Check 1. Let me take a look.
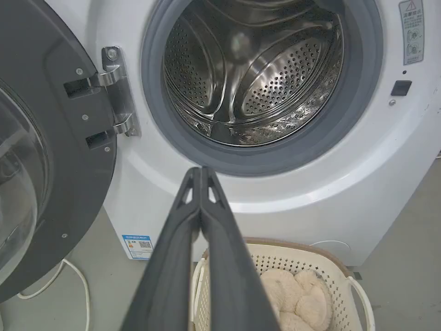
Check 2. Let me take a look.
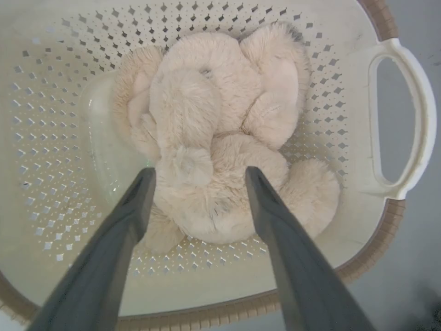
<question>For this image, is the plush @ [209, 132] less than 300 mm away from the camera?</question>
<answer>yep</answer>
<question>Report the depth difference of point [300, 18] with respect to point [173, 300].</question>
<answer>Roughly 27 mm.</answer>
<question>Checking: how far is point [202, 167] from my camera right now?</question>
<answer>It's roughly 156 mm from the lens.</answer>
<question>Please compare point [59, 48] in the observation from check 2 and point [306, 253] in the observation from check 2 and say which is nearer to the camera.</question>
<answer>Point [306, 253] in the observation from check 2, I think.</answer>
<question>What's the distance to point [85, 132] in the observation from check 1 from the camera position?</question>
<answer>Looks like 288 mm.</answer>
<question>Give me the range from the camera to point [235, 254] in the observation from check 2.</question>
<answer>Its depth is about 210 mm.</answer>
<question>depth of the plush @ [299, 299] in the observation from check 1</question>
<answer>It's 457 mm away.</answer>
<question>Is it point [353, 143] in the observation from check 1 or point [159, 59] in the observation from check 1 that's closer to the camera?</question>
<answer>It looks like point [159, 59] in the observation from check 1 is nearer.</answer>
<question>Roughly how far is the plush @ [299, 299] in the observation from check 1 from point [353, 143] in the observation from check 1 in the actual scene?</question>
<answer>It's about 319 mm.</answer>
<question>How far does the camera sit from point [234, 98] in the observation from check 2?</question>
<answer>The camera is 191 mm from point [234, 98] in the observation from check 2.</answer>
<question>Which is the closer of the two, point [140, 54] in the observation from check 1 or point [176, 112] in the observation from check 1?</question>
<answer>Point [140, 54] in the observation from check 1 is closer.</answer>
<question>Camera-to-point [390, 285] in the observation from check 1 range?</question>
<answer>It's about 577 mm away.</answer>
